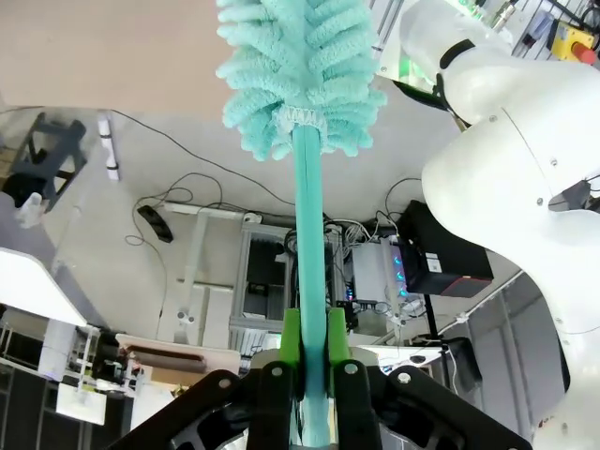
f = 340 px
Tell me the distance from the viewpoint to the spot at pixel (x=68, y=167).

1.58m

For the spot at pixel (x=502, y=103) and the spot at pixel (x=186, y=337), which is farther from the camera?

the spot at pixel (x=186, y=337)

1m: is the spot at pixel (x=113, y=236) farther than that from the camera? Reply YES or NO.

YES

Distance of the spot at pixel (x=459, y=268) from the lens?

1.70m

